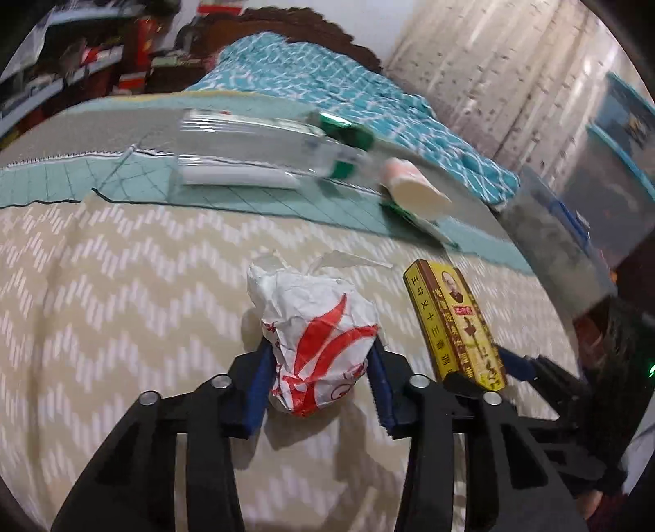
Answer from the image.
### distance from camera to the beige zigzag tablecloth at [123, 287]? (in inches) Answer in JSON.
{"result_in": 4.5}

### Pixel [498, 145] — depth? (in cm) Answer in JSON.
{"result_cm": 104.8}

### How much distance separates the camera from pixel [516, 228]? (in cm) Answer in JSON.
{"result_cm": 56.9}

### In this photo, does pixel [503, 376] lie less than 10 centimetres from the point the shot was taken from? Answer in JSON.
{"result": false}

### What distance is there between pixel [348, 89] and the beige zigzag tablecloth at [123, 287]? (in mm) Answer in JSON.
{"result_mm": 1507}

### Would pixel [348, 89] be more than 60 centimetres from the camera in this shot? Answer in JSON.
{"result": true}

